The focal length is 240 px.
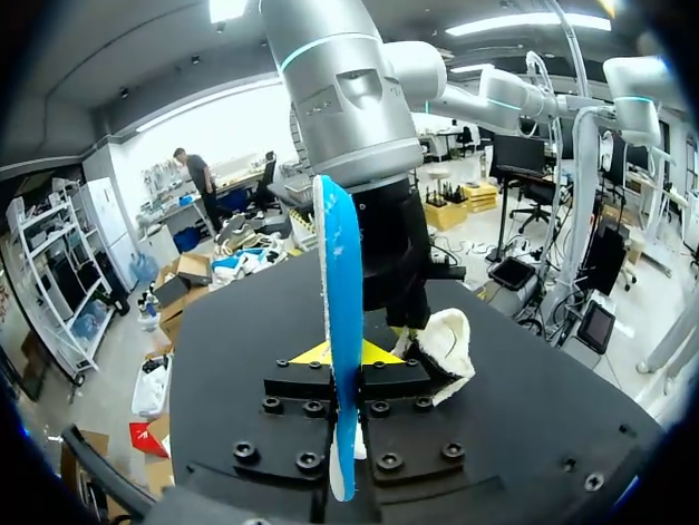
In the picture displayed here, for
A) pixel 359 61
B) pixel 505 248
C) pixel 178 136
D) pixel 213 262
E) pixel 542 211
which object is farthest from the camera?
pixel 178 136

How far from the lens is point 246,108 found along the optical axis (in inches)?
139.35

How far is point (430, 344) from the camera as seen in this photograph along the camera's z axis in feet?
0.827

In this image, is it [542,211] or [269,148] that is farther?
[269,148]

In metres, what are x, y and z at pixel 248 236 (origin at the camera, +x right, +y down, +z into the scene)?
(-0.583, -0.145, 1.264)

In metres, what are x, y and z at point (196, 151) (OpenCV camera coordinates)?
(-2.957, -2.128, 3.477)

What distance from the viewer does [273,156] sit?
331.9 centimetres

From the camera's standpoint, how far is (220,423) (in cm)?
29.2

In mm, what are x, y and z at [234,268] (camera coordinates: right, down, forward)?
(-620, 33, 1169)

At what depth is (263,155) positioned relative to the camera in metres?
4.052

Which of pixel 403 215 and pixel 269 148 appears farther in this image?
pixel 269 148

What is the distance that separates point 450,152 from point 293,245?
18.299 ft

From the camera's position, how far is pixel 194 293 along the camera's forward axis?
111.1cm

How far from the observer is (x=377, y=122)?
0.463 ft

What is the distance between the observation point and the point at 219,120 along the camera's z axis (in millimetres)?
3426

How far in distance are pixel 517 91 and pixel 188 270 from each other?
165.1 centimetres

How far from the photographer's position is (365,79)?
12.9 centimetres

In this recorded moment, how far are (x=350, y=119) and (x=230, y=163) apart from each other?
4.683m

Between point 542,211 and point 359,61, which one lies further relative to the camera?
point 542,211

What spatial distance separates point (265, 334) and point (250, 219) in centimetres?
110.1

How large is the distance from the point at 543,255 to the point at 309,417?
1348mm

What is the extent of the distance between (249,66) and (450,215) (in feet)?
13.924

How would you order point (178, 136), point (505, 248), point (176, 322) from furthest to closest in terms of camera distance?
point (178, 136) > point (505, 248) > point (176, 322)
